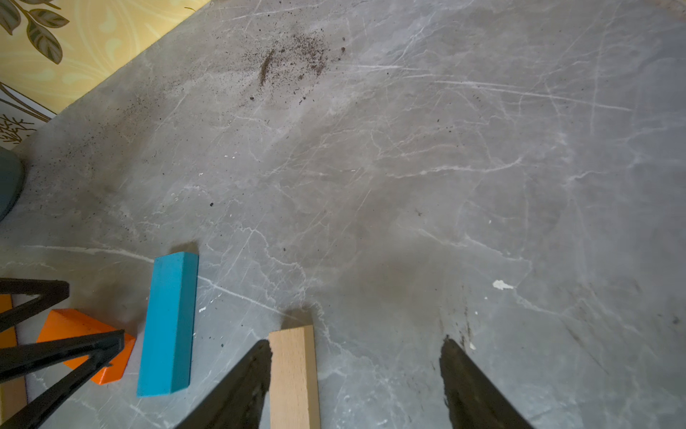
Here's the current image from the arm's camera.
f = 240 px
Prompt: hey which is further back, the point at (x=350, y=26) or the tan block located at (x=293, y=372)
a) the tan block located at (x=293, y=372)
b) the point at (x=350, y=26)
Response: b)

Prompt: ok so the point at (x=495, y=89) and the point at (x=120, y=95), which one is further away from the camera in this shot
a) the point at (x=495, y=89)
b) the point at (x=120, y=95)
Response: b)

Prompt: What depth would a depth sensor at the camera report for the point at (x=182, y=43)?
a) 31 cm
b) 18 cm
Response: a)

